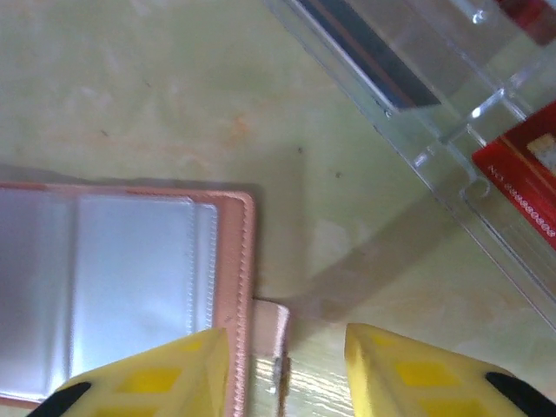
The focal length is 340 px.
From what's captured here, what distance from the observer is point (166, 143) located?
0.473ft

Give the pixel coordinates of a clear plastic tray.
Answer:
(433, 114)

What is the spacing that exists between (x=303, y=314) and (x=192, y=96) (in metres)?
0.098

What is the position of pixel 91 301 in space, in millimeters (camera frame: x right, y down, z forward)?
(-86, 42, 152)

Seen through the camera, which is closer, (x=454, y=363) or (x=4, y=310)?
(x=454, y=363)

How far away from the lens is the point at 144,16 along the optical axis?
14.6cm

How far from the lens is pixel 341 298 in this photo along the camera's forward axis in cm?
12.4

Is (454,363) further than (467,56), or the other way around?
(467,56)

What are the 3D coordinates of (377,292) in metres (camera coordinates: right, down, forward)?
(0.035, 0.030, 0.121)

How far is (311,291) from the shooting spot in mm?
127

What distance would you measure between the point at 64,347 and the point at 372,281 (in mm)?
146

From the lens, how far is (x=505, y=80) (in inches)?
4.29

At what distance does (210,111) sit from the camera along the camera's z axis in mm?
138

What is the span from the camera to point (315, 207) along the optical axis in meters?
0.127

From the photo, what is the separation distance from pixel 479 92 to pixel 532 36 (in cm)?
2.2

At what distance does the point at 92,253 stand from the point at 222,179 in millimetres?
72

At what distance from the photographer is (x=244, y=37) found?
13.4 centimetres
